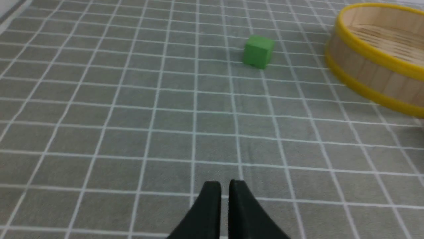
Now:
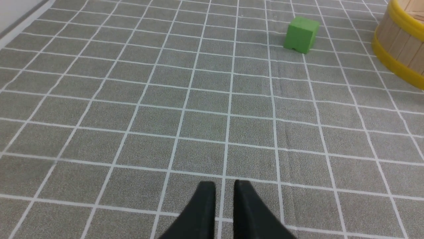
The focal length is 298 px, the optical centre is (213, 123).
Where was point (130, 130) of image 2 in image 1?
[98, 153]
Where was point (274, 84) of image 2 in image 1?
[236, 101]
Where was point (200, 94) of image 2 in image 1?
[166, 113]
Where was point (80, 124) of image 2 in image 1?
[48, 150]
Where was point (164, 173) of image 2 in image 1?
[134, 195]
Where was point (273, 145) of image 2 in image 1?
[236, 161]
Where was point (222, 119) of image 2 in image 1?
[188, 137]
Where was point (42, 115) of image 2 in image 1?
[9, 143]
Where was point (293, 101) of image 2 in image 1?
[254, 116]
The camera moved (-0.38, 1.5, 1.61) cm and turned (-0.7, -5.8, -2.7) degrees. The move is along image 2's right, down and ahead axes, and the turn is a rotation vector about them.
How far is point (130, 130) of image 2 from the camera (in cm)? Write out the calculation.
In image 1: (98, 153)
Lens distortion: small
Corrected for the turn = (98, 153) rotated by (0.7, 5.8, 2.7) degrees = (130, 144)
Parallax in y = 144 − 130 = 14 px
Pixels from centre = 144 − 123 = 21 px
Depth = (focal length × move down − pixels from centre × move ahead) ÷ parallax = (298 × 1.5 − 21 × 1.61) ÷ 14 = (447 − 33.81) ÷ 14 = 413.19 ÷ 14 = 29.5 cm
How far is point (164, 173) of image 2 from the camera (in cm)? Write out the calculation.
In image 1: (134, 195)
Lens distortion: small
Corrected for the turn = (134, 195) rotated by (0.7, 5.8, 2.7) degrees = (163, 187)
Parallax in y = 187 − 173 = 14 px
Pixels from centre = 187 − 123 = 64 px
Depth = (focal length × move down − pixels from centre × move ahead) ÷ parallax = (298 × 1.5 − 64 × 1.61) ÷ 14 = (447 − 103.04) ÷ 14 = 343.96 ÷ 14 = 24.6 cm
